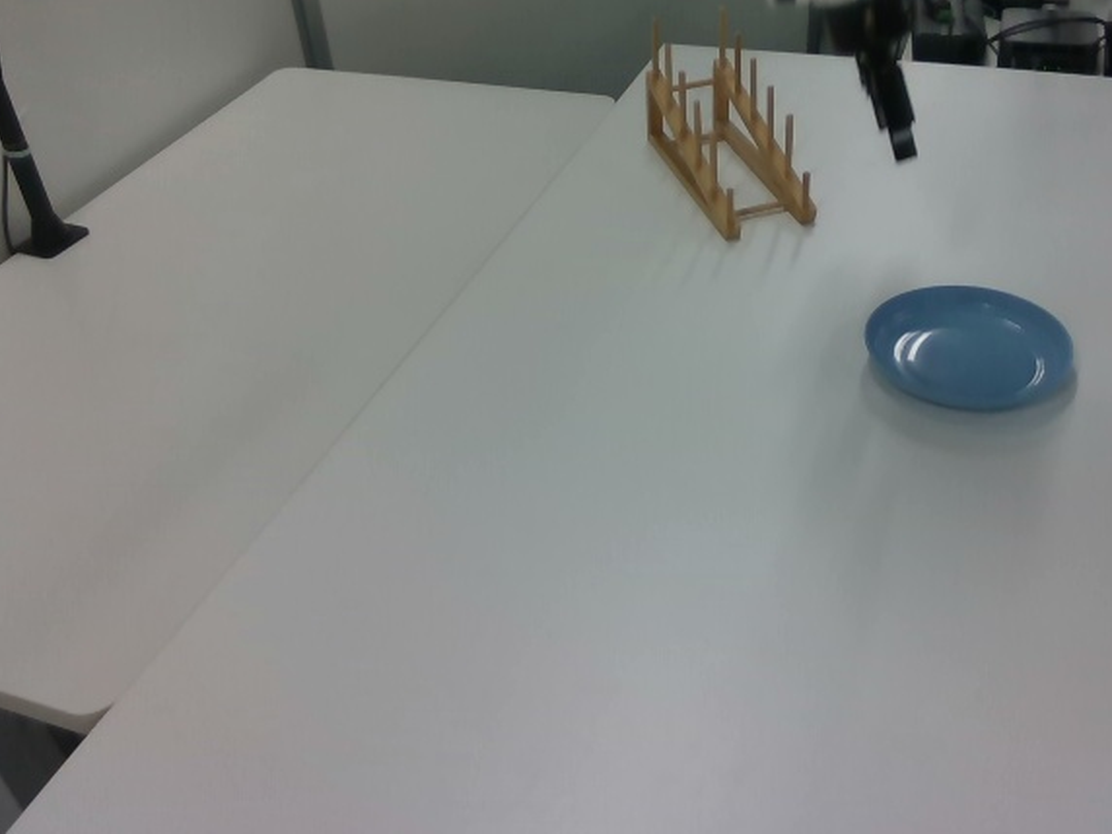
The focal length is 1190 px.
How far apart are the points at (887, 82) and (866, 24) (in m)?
0.059
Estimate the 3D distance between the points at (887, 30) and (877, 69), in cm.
3.7
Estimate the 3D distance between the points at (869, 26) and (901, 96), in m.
0.072
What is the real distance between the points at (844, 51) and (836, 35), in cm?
1.7
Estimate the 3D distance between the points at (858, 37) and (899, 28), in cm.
4.0
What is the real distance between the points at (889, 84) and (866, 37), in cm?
5.1
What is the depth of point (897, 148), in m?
1.161
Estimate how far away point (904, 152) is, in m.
1.158
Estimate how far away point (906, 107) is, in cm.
111.5
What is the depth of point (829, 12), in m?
1.125
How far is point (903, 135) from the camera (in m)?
1.153
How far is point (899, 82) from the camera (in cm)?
110.6
